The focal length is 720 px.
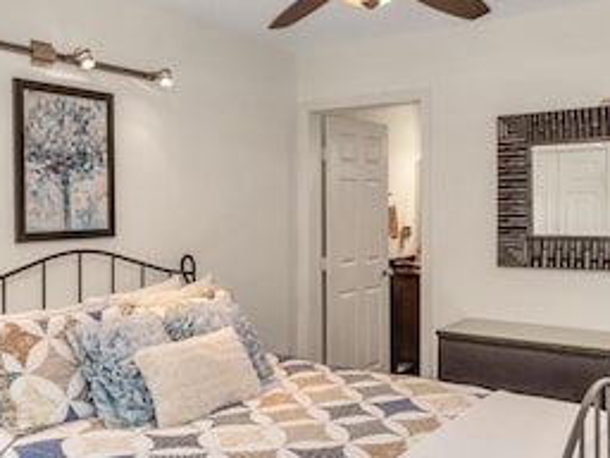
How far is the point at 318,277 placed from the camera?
15.7 feet

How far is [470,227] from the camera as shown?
419 cm

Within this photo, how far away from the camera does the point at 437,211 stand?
4.29 metres

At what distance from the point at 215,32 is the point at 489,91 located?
1578mm

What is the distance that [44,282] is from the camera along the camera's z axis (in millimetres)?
3119

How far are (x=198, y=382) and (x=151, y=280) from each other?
1156 millimetres

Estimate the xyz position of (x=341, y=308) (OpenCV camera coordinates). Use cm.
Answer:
(24, 55, 501)

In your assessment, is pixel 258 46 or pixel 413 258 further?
pixel 413 258

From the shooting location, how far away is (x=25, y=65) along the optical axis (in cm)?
302

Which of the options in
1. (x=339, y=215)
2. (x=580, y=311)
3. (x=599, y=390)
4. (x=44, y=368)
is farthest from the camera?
(x=339, y=215)

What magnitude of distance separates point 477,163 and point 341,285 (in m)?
1.34

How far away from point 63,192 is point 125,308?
0.67m

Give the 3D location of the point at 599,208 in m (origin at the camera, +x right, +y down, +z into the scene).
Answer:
(1.50, -0.11, 3.81)

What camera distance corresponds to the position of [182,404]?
2.49 metres

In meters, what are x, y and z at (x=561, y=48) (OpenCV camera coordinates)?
(1.34, -0.95, 3.88)

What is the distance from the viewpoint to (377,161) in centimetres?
545

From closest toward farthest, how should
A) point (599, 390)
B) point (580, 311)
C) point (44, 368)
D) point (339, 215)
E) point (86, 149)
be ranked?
point (599, 390), point (44, 368), point (86, 149), point (580, 311), point (339, 215)

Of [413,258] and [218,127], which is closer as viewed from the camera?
[218,127]

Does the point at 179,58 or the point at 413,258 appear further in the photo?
the point at 413,258

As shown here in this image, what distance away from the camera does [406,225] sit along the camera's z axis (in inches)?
253

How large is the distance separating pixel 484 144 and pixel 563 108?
0.45m

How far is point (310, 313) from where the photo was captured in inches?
187

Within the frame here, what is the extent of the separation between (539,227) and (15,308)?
270 centimetres
